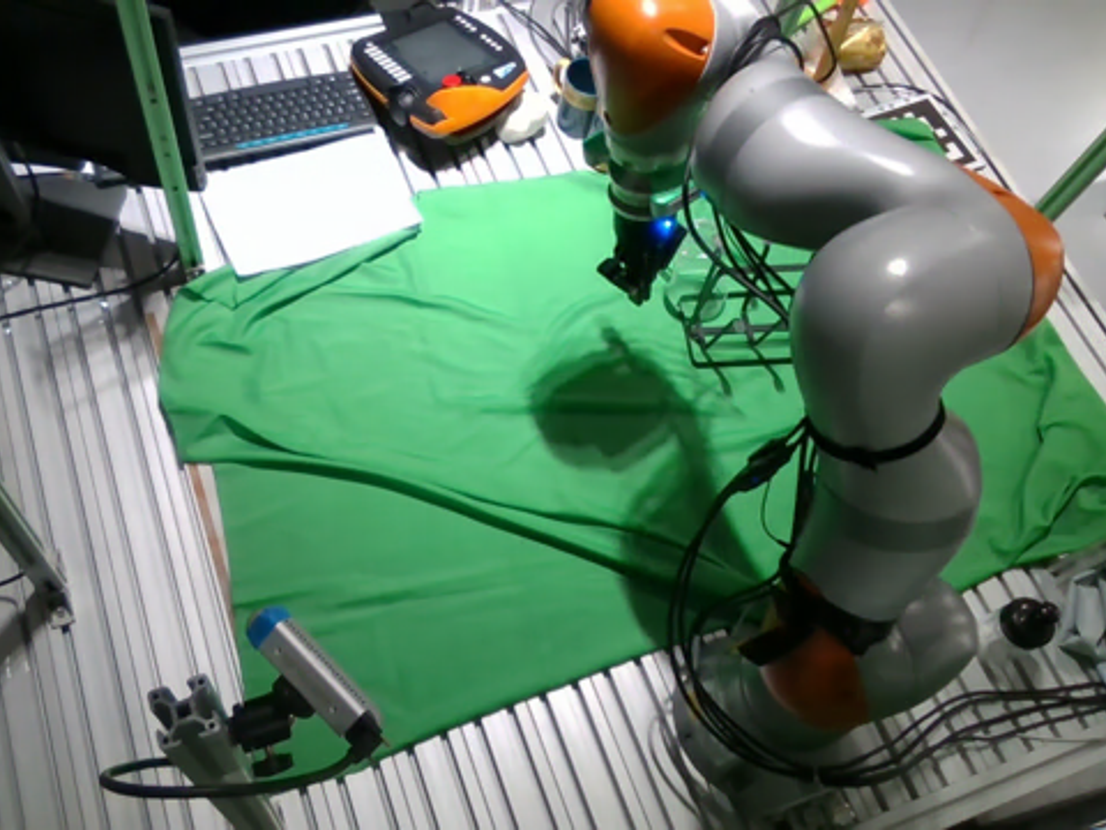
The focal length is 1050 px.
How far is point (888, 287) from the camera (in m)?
0.746
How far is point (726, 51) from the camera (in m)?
1.024
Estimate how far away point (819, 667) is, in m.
0.939
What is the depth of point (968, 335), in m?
0.759
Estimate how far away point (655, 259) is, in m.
1.283
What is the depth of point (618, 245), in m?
1.244
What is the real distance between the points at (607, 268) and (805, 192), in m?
0.403
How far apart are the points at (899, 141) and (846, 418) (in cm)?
23.9
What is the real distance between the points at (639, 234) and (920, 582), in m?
0.509
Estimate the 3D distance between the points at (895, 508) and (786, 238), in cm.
24.6
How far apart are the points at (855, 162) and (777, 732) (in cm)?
53.0
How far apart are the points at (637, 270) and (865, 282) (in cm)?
53.3
